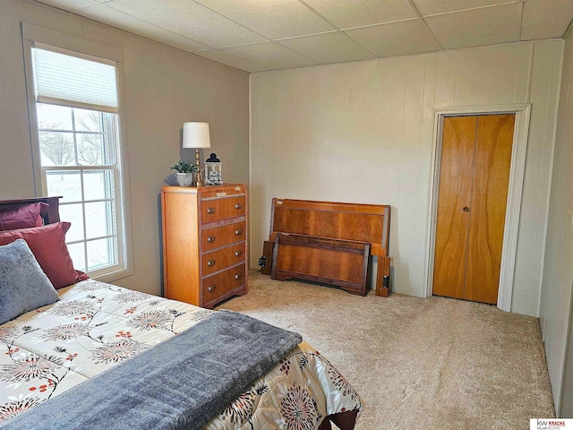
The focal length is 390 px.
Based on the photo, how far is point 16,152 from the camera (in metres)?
2.57

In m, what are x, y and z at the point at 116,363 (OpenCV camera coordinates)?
(-0.66, 0.58, 1.51)

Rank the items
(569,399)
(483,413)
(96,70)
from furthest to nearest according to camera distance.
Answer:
(96,70), (483,413), (569,399)

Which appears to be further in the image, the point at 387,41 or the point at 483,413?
the point at 387,41

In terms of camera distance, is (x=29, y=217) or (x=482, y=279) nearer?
(x=29, y=217)

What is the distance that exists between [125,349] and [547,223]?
3.49m

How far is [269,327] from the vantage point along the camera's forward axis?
5.79 ft

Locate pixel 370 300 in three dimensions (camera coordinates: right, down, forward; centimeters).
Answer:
(86, 88, 397)

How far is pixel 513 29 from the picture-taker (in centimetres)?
306

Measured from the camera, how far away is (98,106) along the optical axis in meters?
3.04

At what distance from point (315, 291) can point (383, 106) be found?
2111mm

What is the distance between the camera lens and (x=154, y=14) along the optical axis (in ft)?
9.29

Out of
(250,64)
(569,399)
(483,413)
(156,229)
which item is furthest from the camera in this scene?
(250,64)

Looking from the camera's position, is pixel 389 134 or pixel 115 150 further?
pixel 389 134

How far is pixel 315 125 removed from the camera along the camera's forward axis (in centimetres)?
446

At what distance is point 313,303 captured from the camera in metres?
3.86

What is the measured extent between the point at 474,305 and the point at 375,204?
1.40 metres

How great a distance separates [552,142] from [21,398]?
397 centimetres

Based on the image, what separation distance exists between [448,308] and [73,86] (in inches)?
149

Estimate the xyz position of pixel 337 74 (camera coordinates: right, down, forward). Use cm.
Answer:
(56, -155, 427)

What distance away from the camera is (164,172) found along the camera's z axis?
3.67m

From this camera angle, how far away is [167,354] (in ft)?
4.86

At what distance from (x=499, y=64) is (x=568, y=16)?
0.73 meters
